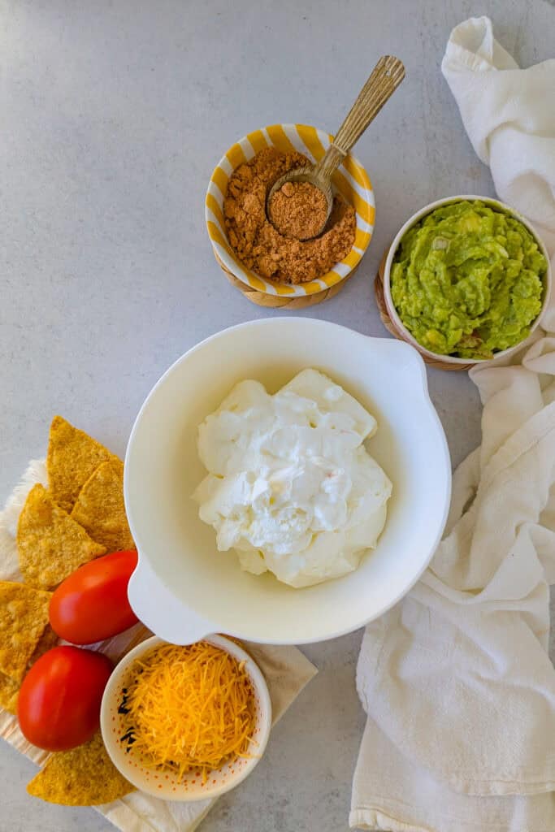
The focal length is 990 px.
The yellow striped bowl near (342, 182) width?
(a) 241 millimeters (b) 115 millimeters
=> (b)
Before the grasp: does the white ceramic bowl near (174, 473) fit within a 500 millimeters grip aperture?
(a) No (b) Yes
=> (b)
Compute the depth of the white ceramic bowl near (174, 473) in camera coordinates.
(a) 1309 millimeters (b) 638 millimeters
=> (b)
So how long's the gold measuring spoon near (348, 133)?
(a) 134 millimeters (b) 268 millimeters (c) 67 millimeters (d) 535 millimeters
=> (a)
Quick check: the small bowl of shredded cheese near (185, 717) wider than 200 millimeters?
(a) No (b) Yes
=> (a)
